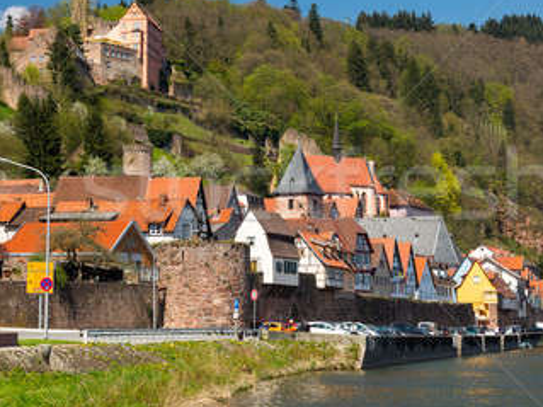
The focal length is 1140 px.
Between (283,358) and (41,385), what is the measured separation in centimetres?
2909

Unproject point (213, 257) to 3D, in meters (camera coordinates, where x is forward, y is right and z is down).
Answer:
(68.00, -3.43, 3.24)

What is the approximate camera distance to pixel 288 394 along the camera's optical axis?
48.1m

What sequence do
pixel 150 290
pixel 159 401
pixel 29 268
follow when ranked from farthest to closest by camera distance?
pixel 150 290
pixel 29 268
pixel 159 401

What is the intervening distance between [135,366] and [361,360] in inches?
1244

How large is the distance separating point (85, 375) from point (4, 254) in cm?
3756

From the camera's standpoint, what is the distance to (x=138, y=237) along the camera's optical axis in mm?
72760

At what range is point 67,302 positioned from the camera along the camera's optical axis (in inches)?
2325

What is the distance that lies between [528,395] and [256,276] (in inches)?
969

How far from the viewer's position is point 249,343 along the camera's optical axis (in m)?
57.5

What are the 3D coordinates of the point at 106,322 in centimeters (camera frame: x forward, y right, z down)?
(6126, -879, 635)

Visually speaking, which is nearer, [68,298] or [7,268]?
[68,298]

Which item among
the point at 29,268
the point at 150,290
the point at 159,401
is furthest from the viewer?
the point at 150,290

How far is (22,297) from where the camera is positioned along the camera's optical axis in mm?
56688

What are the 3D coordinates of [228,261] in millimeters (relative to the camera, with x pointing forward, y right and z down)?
(67970, -2522, 3441)

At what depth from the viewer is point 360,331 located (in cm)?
7577

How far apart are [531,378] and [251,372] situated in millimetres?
20851

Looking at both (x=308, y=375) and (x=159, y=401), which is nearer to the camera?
(x=159, y=401)

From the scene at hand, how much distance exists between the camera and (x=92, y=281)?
6441 cm

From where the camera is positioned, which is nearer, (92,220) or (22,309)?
(22,309)

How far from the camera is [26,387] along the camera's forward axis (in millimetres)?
30762

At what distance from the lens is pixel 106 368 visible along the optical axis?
122 feet

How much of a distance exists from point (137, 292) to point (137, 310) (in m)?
1.05
